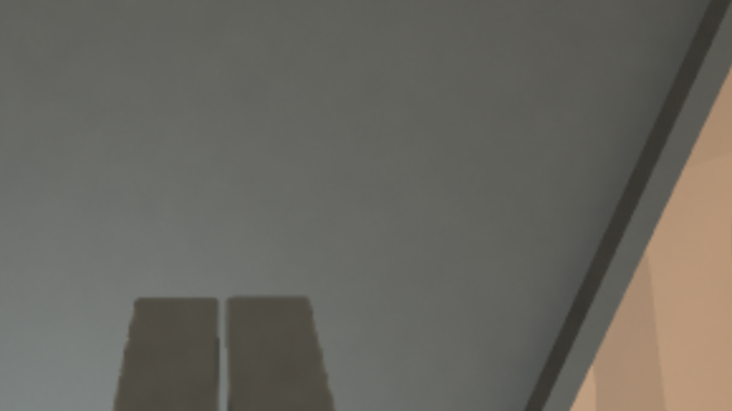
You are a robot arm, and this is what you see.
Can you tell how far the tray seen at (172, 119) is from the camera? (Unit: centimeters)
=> 18.0cm
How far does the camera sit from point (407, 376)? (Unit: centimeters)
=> 20.4cm
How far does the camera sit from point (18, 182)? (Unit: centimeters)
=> 17.5cm
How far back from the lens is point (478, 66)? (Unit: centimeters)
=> 19.3cm
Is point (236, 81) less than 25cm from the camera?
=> yes
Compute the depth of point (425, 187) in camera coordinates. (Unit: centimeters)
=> 19.5cm
